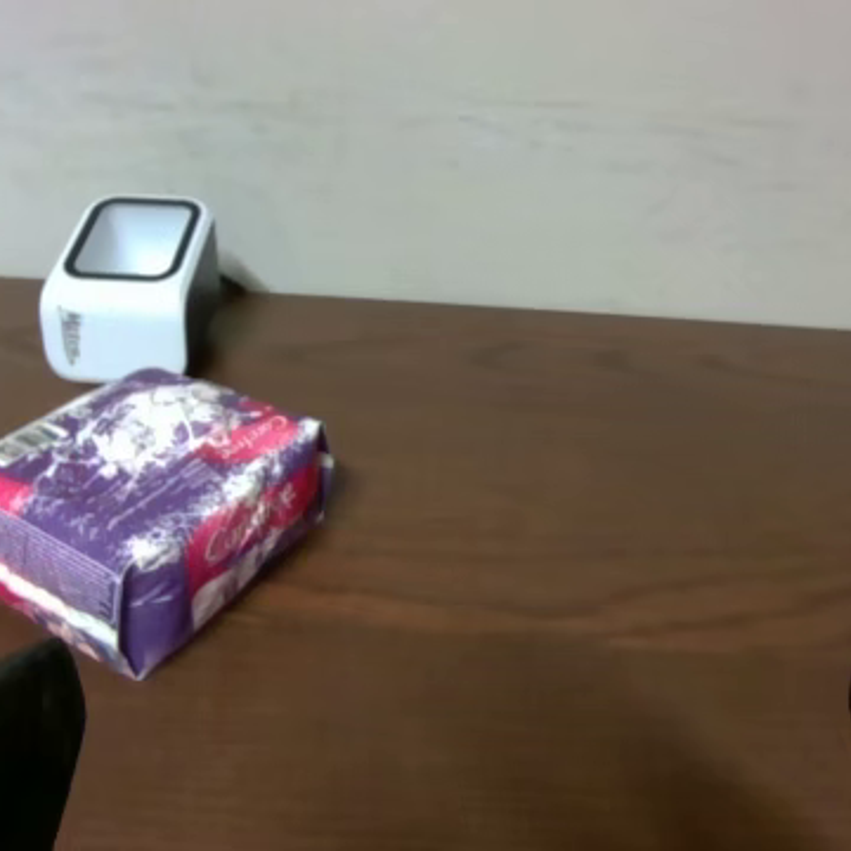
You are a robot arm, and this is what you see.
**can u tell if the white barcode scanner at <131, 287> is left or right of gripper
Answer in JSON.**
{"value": "left"}

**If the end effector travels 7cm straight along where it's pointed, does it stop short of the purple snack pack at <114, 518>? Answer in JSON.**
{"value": true}

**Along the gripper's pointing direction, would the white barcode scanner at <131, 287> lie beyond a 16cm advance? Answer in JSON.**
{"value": true}

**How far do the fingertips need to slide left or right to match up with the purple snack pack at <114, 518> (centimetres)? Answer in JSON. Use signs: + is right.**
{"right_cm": -12.5}

